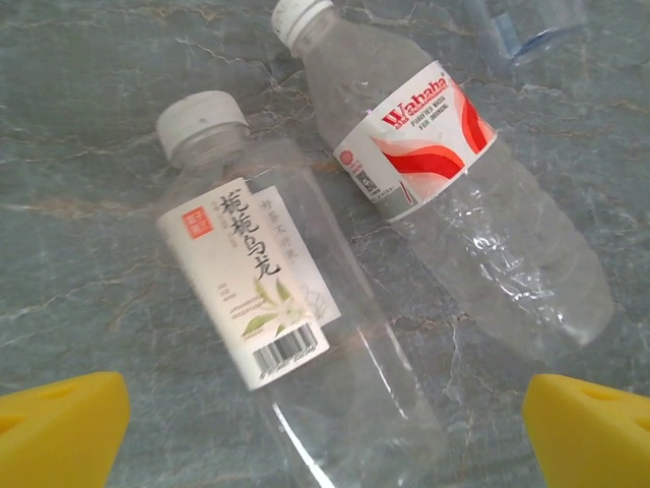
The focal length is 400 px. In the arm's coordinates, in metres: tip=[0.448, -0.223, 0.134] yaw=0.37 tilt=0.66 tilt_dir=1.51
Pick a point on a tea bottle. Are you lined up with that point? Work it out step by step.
Tea bottle: at (254, 295)
Where the gripper would land if lowered straight down: (273, 355)
Error right in the picture ≈ -0.008 m
Error up in the picture ≈ 0.024 m
Picture right, in the arm's axes = (cos(yaw), sin(yaw)) = (cos(0.37), sin(0.37)) = (0.932, 0.362)
Picture up, in the arm's axes = (-sin(yaw), cos(yaw)) = (-0.362, 0.932)
Move = error right · picture right + error up · picture up = -0.008 · (0.932, 0.362) + 0.024 · (-0.362, 0.932) = (-0.016, 0.019) m
Target = tip + move = (0.448, -0.223) + (-0.016, 0.019) = (0.432, -0.204) m
Distance to move = √((-0.016)² + 0.019²) = 0.025 m
Lined up (within 0.02 m)? 0.025 ≥ 0.02, so no
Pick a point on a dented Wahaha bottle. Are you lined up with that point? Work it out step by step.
Dented Wahaha bottle: at (447, 193)
Where the gripper would land if lowered straight down: (273, 355)
Error right in the picture ≈ 0.077 m
Error up in the picture ≈ 0.070 m
Picture right, in the arm's axes = (cos(yaw), sin(yaw)) = (cos(0.37), sin(0.37)) = (0.932, 0.362)
Picture up, in the arm's axes = (-sin(yaw), cos(yaw)) = (-0.362, 0.932)
Move = error right · picture right + error up · picture up = 0.077 · (0.932, 0.362) + 0.070 · (-0.362, 0.932) = (0.046, 0.093) m
Target = tip + move = (0.448, -0.223) + (0.046, 0.093) = (0.494, -0.130) m
Distance to move = √(0.046² + 0.093²) = 0.104 m
Lined up (within 0.02 m)? 0.104 ≥ 0.02, so no
